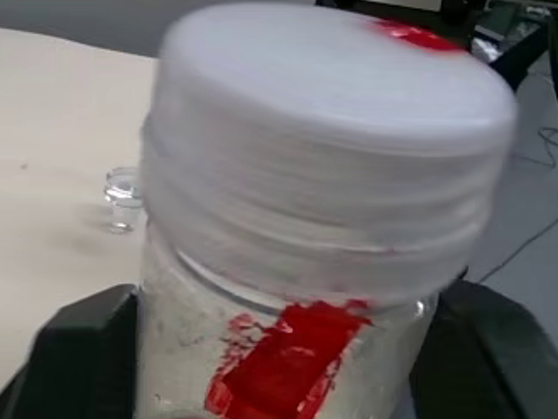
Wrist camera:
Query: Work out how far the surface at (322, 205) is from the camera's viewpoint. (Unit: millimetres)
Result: 66
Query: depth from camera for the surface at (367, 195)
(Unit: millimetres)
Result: 66
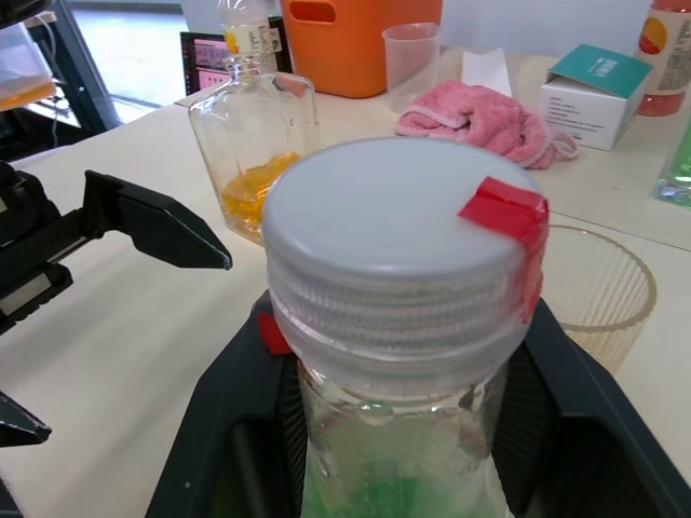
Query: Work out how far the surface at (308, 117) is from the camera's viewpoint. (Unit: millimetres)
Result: 333
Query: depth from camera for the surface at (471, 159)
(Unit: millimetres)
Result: 66
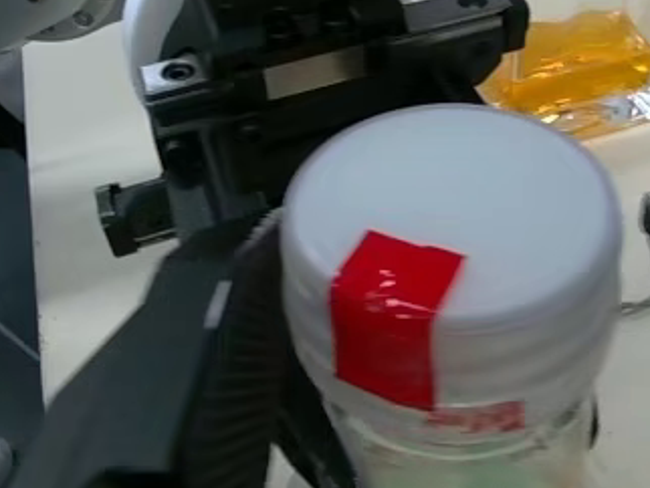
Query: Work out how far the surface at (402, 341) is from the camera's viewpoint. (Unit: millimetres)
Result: 77
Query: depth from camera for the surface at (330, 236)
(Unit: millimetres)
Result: 84
